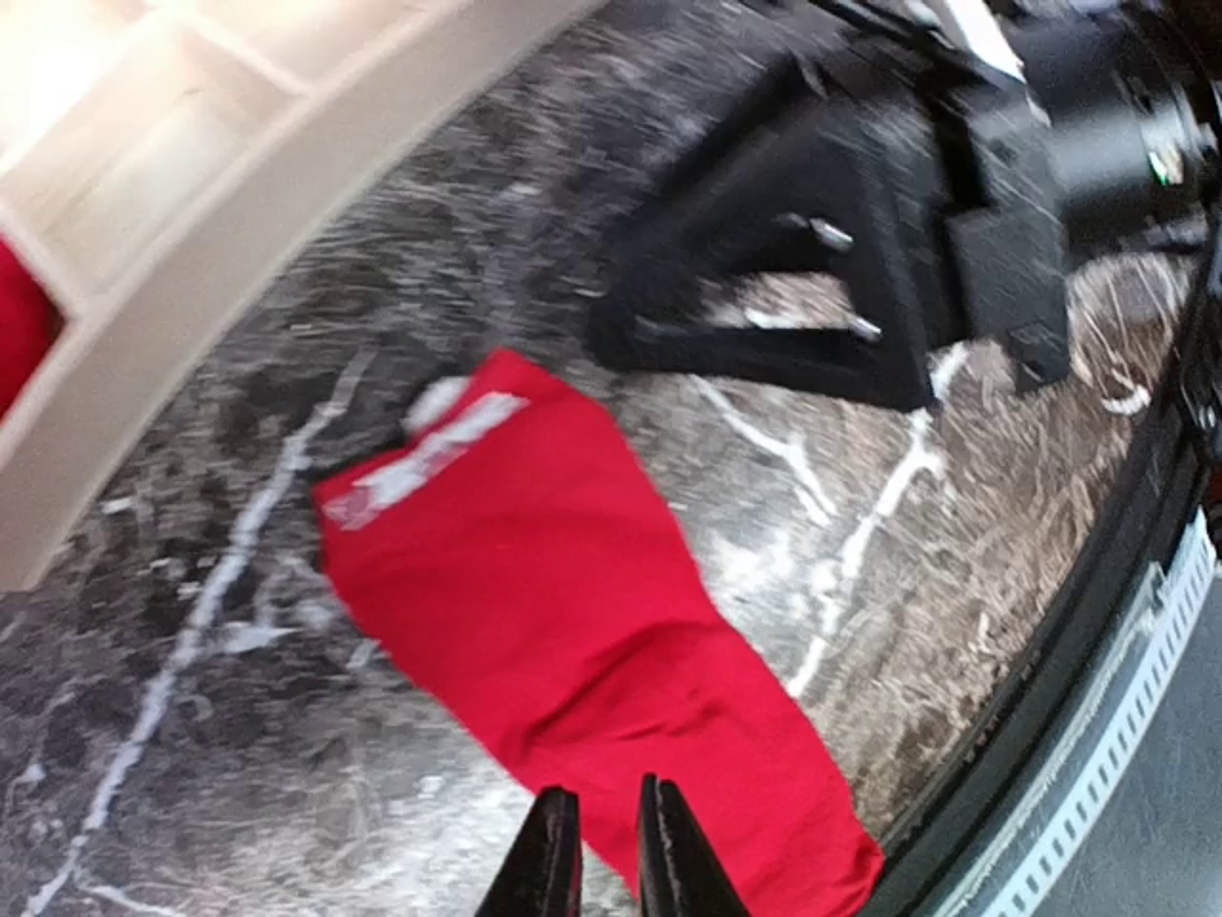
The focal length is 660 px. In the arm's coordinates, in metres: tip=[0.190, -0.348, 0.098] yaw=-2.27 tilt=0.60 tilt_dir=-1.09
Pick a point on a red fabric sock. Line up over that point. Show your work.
Red fabric sock: pixel (510, 554)
Going straight down, the gripper lands at: (530, 696)
Offset right in the picture: about -0.005 m
Offset up in the picture: about 0.039 m
Picture right, in the arm's axes = (cos(yaw), sin(yaw)) = (cos(-2.27), sin(-2.27)) = (-0.644, -0.765)
Picture up, in the arm's axes = (-sin(yaw), cos(yaw)) = (0.765, -0.644)
Move = offset right * picture right + offset up * picture up = -0.005 * (-0.644, -0.765) + 0.039 * (0.765, -0.644) = (0.033, -0.021) m
Goal = tip + move = (0.190, -0.348) + (0.033, -0.021) = (0.223, -0.369) m
Length of the move = sqrt(0.033^2 + (-0.021)^2) = 0.039 m
Lined up before moving (within 0.02 m)? 0.039 >= 0.02, so no
